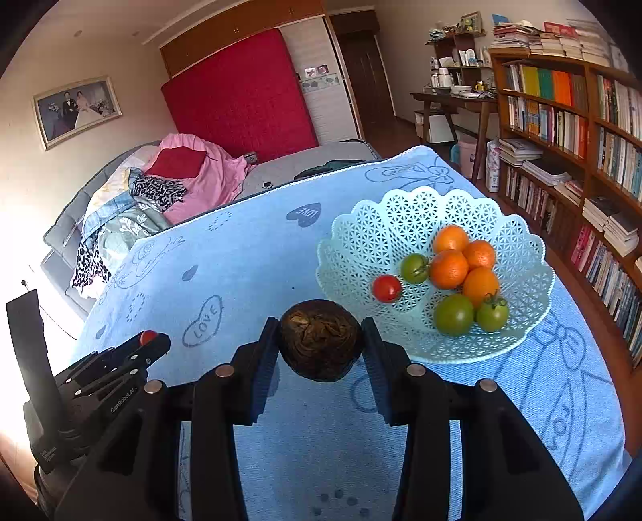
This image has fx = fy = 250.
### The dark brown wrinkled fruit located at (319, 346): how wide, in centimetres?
Best guess: 3.5 centimetres.

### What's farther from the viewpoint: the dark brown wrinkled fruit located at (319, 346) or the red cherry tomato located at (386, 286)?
Probably the red cherry tomato.

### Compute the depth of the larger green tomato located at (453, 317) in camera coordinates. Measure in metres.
That's 0.166 metres.

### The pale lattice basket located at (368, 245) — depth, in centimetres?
26.5 centimetres, roughly.

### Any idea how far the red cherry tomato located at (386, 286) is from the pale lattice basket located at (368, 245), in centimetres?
Approximately 6.5 centimetres.

